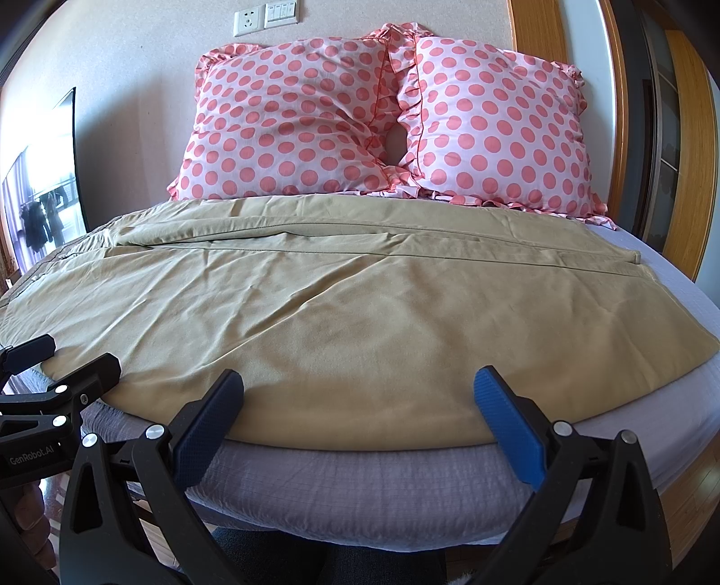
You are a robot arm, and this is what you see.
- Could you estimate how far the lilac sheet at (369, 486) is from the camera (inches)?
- 3.0 inches.
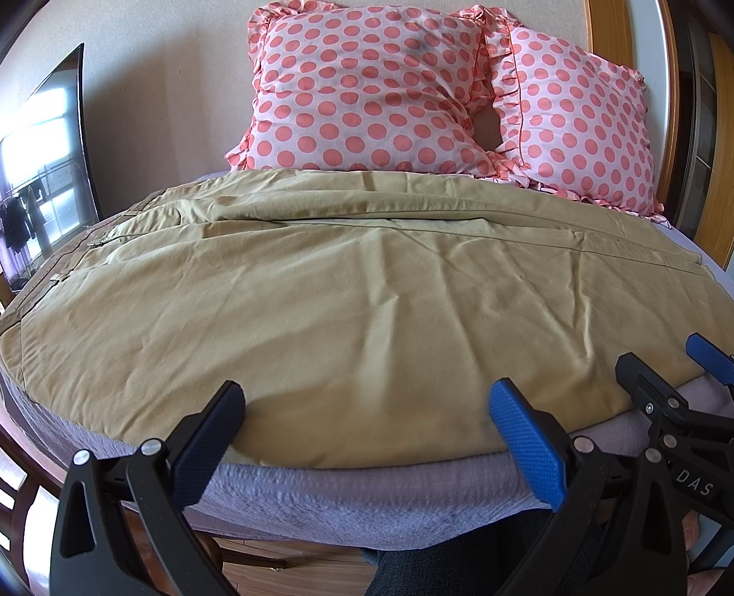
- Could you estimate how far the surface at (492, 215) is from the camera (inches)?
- 10.1 inches.
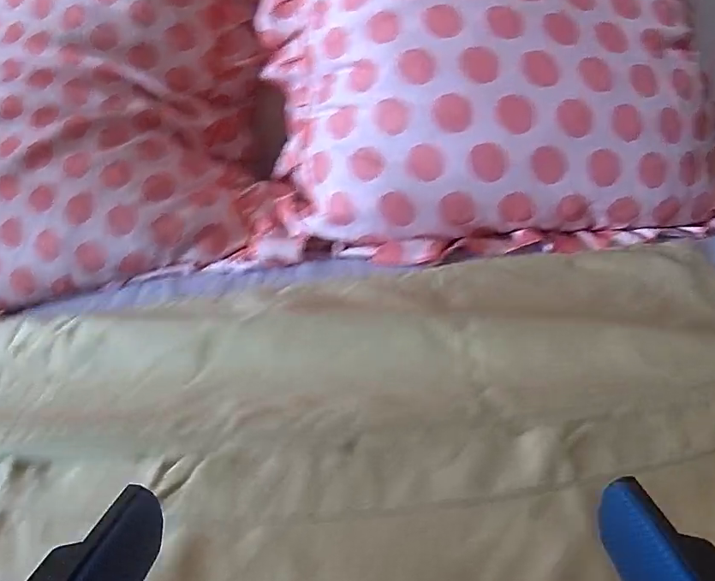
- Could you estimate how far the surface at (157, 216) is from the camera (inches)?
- 16.2 inches.
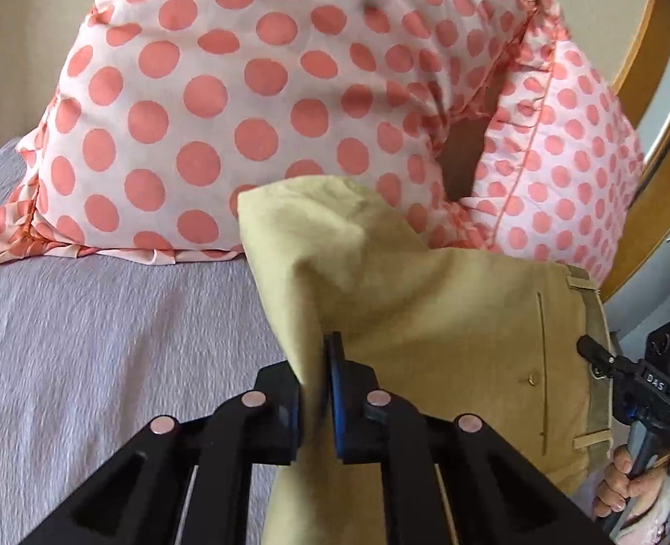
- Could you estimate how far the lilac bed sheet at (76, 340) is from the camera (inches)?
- 5.0 inches.
